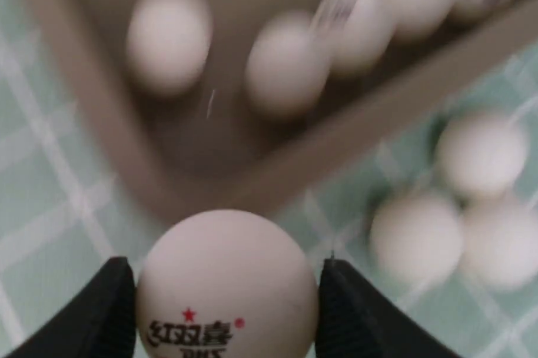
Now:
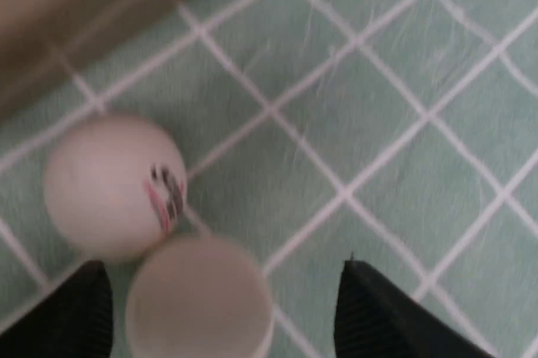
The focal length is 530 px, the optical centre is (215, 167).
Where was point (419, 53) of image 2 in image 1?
out of view
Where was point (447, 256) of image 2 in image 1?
out of view
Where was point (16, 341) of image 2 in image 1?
on the gripper
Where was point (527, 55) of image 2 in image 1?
out of view
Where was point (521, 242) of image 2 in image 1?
out of view
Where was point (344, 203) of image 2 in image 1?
out of view
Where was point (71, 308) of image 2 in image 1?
on the gripper
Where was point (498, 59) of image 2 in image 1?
out of view
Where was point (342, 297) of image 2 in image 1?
on the gripper
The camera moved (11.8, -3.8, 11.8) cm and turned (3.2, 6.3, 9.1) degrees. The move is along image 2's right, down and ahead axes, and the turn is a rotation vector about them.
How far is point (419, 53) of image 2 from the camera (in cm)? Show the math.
Same point in image 1: out of view, so can't triangulate
Estimated depth ≈ 21.3 cm
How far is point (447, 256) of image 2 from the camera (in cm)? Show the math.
Same point in image 1: out of view, so can't triangulate
Estimated depth ≈ 18.5 cm
